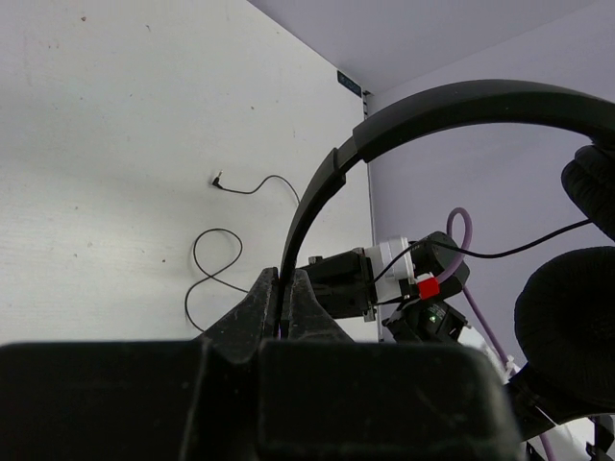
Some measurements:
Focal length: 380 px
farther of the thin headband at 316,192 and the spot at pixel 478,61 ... the spot at pixel 478,61
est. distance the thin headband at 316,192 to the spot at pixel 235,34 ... 0.677 m
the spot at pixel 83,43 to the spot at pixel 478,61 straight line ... 0.822 m
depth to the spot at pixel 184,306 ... 0.529 m
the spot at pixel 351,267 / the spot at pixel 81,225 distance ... 0.319 m
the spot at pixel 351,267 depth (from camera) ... 0.393 m
